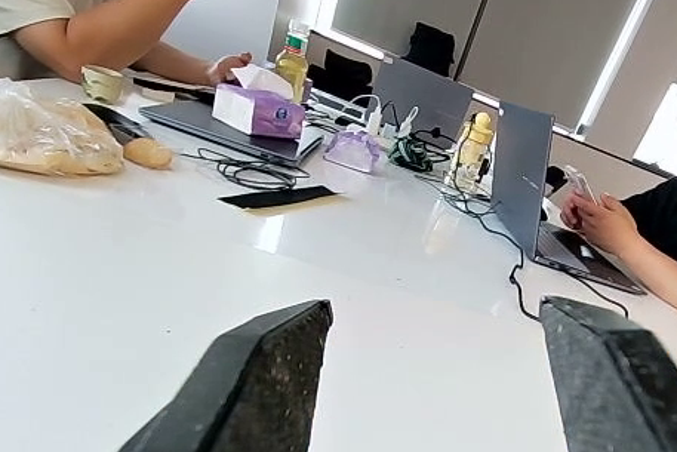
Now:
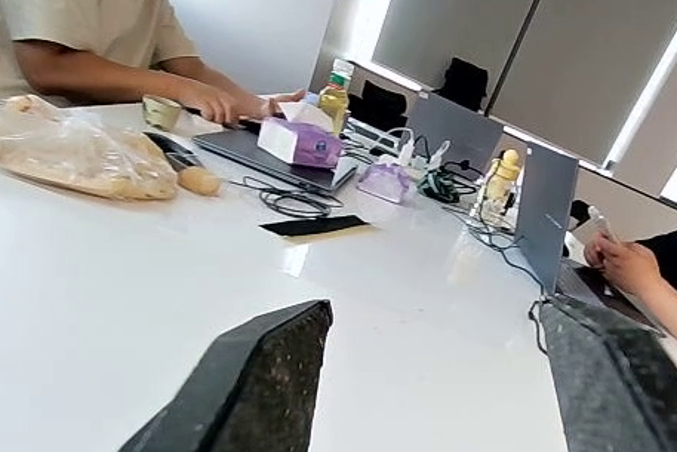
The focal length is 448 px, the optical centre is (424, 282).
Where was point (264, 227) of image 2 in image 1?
[224, 200]
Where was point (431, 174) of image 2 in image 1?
[402, 141]
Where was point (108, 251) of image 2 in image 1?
[45, 230]
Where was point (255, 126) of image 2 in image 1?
[208, 97]
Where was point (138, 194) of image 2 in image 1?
[79, 169]
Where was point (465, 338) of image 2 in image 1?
[447, 305]
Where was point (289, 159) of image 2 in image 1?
[248, 129]
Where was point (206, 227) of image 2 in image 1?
[159, 202]
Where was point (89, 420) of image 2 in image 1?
[26, 414]
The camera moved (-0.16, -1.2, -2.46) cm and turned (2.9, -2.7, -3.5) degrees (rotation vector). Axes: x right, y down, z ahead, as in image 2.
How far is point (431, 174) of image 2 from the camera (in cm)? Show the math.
Same point in image 1: (402, 141)
Lens distortion: small
With the camera's turn undone = (402, 141) rotated by (-2.9, 2.7, 3.5) degrees = (431, 165)
Shift in y = 165 − 174 = -9 px, too small to triangulate
Depth by eye ≈ 108.9 cm
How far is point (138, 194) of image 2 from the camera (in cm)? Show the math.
Same point in image 1: (79, 169)
Lens distortion: small
With the camera's turn undone = (79, 169) rotated by (-2.9, 2.7, 3.5) degrees = (122, 177)
Shift in y = 177 − 194 = -17 px
Pixels from centre = 177 − 282 = -105 px
Depth = (focal length × move down − pixels from centre × move ahead) ÷ shift = (448 × (-1.2) − (-105) × (-2.46)) ÷ (-17) = (-537.6 − 258.3) ÷ (-17) = -795.9 ÷ (-17) = 46.8 cm
